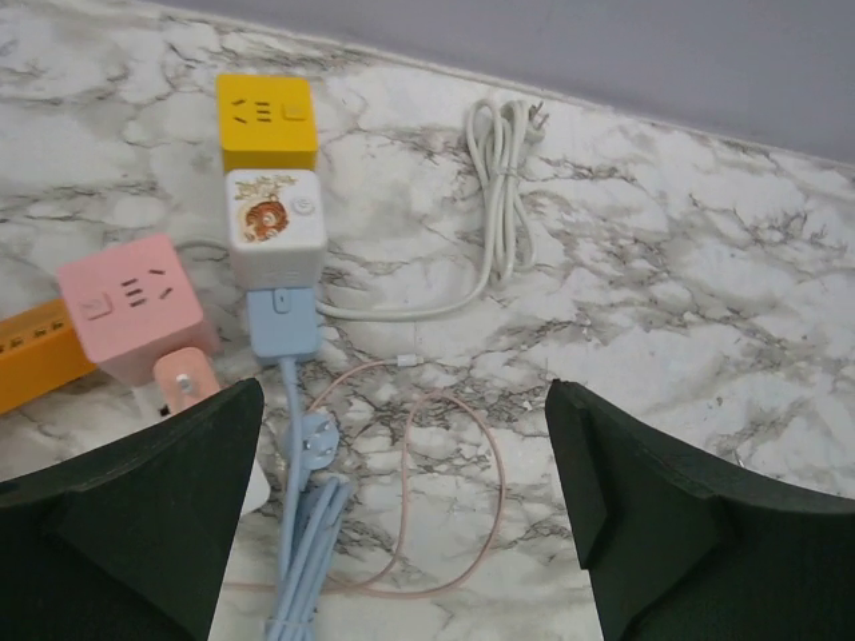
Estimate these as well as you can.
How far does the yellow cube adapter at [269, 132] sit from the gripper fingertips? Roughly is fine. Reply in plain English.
My estimate: 24 cm.
